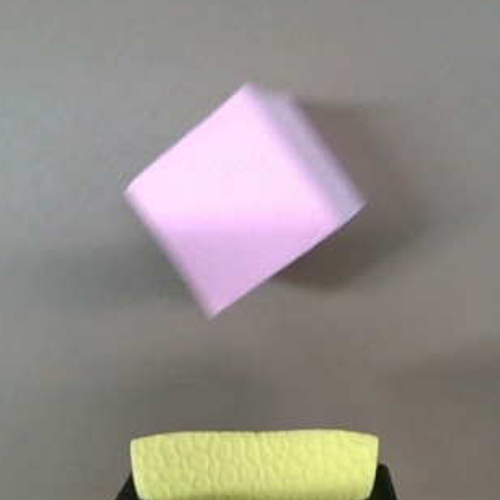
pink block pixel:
(245, 220)
